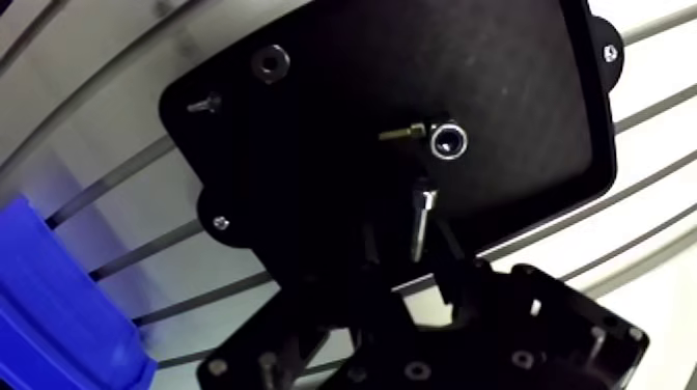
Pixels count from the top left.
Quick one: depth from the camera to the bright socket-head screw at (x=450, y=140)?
approx. 18 centimetres
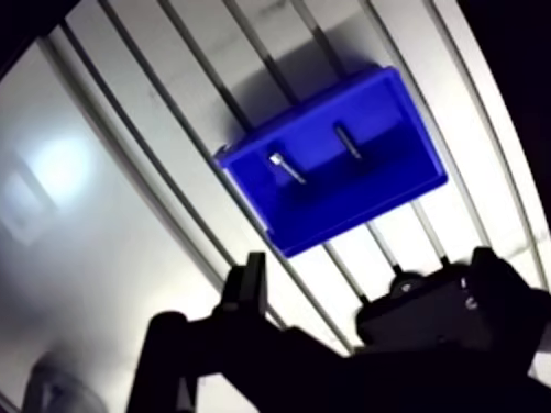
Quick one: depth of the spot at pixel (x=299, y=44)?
approx. 35 centimetres
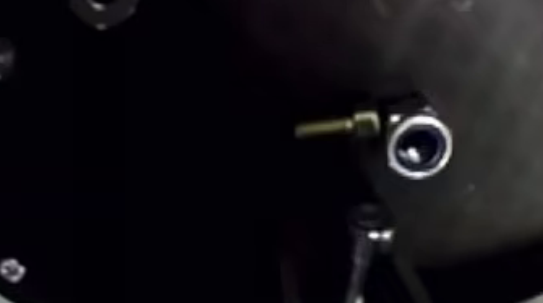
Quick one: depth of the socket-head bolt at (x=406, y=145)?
approx. 16 centimetres
